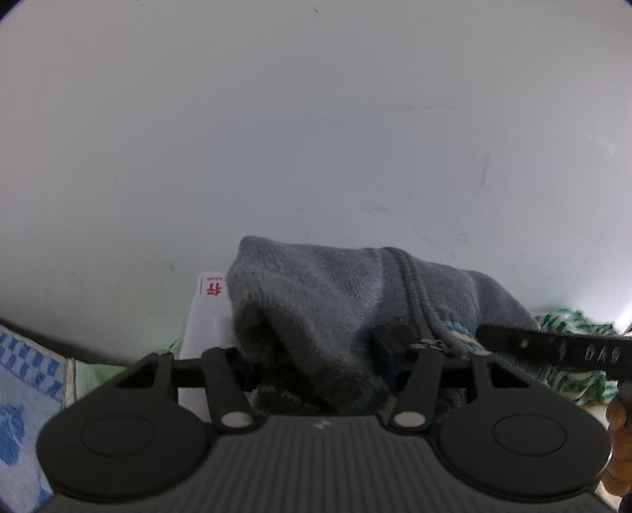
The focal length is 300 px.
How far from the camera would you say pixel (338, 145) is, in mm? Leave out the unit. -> 226
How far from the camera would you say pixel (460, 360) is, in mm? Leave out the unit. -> 90
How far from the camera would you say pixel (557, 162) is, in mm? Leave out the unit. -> 262
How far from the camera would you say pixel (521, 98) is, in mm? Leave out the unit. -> 212
